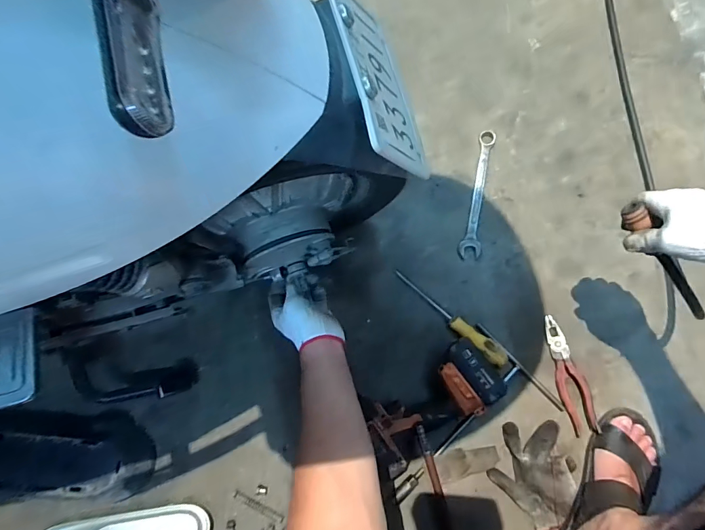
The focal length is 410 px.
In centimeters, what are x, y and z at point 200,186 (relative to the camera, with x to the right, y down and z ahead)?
(-10.1, -5.4, 29.2)

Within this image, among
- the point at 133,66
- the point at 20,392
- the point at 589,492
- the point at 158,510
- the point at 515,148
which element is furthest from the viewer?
the point at 515,148

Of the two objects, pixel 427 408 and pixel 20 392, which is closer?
pixel 20 392

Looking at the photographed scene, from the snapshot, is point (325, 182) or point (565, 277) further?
point (565, 277)

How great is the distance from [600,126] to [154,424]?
98.2 cm

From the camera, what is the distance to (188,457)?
685mm

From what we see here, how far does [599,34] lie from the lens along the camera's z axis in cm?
81.8

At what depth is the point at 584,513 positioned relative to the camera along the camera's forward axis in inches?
22.31

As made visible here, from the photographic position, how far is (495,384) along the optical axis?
59.1cm

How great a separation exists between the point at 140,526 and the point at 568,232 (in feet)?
2.84

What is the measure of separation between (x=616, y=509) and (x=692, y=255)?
375mm

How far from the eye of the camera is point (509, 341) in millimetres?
683

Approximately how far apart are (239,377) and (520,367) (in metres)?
0.48

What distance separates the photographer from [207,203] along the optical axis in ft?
1.01

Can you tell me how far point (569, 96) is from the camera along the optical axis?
79.3 cm

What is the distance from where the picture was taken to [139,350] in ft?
2.54

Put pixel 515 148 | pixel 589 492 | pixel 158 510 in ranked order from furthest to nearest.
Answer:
pixel 515 148 → pixel 158 510 → pixel 589 492

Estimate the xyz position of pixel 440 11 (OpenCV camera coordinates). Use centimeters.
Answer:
(19.2, -54.0, 84.8)

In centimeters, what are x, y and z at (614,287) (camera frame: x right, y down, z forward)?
(47.7, 4.1, 68.5)

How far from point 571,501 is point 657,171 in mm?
619

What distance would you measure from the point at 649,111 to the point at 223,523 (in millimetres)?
1084

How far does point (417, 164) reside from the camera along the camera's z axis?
0.40 meters
